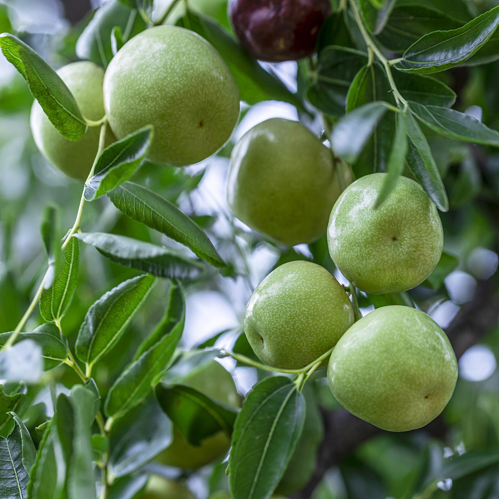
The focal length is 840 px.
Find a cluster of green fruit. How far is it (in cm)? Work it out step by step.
Location: (367, 254)
Edge pixels: (265, 121), (420, 426)
Span in the image = √((420 - 265)² + (426 - 121)²) = 342 px
True span ≈ 8.9 cm
Depth = focal length × true span / span in the image = 840 × 8.9 / 342 = 21.9 cm
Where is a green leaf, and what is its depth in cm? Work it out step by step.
Location: (144, 256)
Edge pixels: (75, 236), (201, 272)
Span in the image = √((201 - 75)² + (272 - 236)²) = 131 px
True span ≈ 3.1 cm
Depth = focal length × true span / span in the image = 840 × 3.1 / 131 = 19.9 cm
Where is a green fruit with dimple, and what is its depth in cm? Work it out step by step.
Location: (172, 94)
Edge pixels: (125, 44), (222, 145)
Span in the image = √((222 - 125)² + (145 - 44)²) = 140 px
True span ≈ 4.0 cm
Depth = focal length × true span / span in the image = 840 × 4.0 / 140 = 24.0 cm
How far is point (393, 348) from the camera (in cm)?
20.6
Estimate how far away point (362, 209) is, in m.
0.215
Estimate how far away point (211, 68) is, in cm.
24.2
